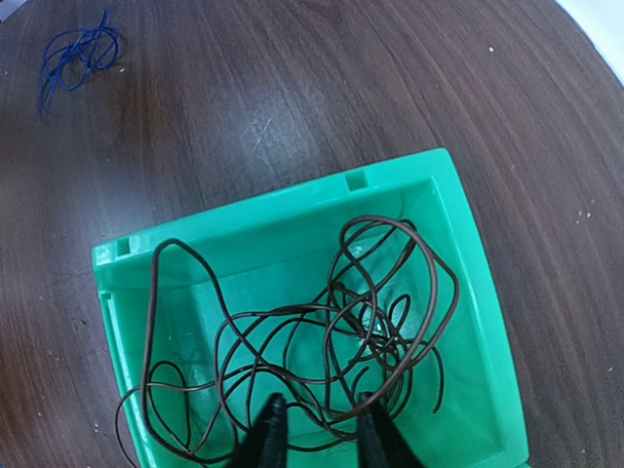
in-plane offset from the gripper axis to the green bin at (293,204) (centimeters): left: 0.9, then up: 5.2
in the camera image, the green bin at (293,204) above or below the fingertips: above
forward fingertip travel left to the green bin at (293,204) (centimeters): 4.0
